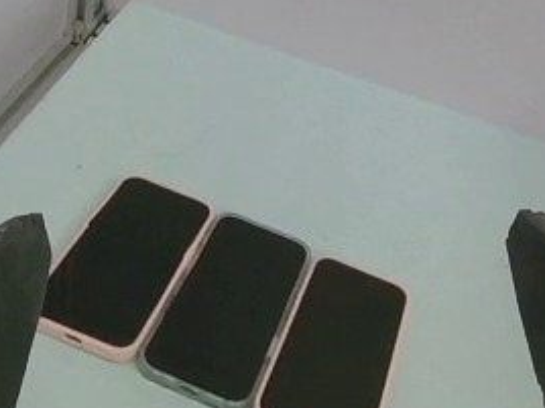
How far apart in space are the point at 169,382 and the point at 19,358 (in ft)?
1.172

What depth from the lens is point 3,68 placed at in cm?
67.4

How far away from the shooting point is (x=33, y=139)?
0.615 meters

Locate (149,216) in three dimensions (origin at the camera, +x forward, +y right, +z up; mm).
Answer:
(572, -87, -8)

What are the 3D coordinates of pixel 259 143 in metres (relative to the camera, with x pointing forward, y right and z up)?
(0.679, -0.011, 0.053)

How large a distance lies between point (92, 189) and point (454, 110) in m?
0.383

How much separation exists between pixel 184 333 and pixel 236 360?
0.121ft

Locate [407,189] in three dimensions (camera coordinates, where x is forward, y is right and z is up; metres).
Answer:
(0.681, 0.116, 0.013)

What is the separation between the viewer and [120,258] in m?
0.537

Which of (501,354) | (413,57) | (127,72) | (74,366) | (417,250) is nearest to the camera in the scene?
(74,366)

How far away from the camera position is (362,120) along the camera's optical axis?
0.739m

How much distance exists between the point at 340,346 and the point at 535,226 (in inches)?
16.12

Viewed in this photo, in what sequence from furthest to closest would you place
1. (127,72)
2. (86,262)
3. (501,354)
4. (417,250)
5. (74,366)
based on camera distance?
(127,72)
(417,250)
(501,354)
(86,262)
(74,366)

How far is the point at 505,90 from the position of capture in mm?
764

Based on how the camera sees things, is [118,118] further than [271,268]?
Yes

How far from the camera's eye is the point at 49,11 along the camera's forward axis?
730 mm

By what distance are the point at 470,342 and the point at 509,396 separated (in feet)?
0.152

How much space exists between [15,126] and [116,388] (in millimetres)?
265

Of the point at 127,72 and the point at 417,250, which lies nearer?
the point at 417,250

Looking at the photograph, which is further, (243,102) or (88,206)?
(243,102)

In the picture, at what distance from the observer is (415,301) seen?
0.590m

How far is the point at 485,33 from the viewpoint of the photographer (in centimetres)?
73.1

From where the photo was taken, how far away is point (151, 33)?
2.493 feet
